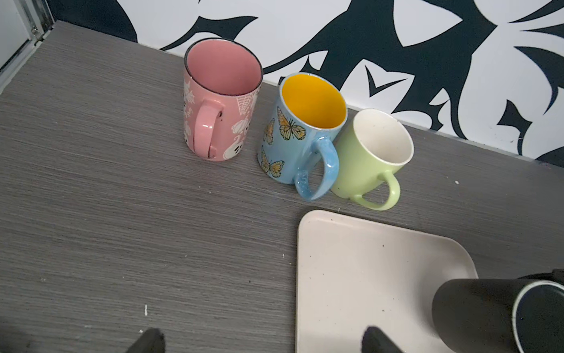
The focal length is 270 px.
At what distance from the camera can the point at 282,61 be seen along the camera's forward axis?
504 mm

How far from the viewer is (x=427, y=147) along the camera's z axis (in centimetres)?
54.3

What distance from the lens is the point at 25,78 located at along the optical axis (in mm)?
341

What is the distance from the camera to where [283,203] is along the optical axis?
373 millimetres

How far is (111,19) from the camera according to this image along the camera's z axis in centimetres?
44.5

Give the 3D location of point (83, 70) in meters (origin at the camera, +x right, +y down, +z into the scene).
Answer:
(-0.292, -0.145, 0.378)

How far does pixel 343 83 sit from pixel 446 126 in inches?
9.98

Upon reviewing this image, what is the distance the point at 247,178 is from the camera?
1.230ft

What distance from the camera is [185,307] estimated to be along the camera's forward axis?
268 mm

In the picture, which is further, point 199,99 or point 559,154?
point 559,154

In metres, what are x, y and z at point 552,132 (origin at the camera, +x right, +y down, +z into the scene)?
(0.568, -0.083, 0.621)

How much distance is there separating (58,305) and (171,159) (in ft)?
0.626

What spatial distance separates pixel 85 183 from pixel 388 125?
1.273ft

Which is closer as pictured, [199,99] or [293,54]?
[199,99]

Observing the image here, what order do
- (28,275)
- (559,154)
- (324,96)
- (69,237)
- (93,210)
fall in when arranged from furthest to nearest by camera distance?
(559,154)
(324,96)
(93,210)
(69,237)
(28,275)

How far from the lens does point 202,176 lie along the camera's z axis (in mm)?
354

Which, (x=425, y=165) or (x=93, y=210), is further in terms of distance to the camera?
(x=425, y=165)

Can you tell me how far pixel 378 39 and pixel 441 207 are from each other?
0.926 feet

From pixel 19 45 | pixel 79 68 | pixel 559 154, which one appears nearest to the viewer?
pixel 79 68

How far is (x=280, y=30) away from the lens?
46.4cm

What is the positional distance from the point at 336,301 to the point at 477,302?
0.139 m

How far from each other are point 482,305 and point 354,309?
124 mm

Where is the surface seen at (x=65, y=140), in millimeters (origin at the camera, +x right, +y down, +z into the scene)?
(-272, -42, 317)
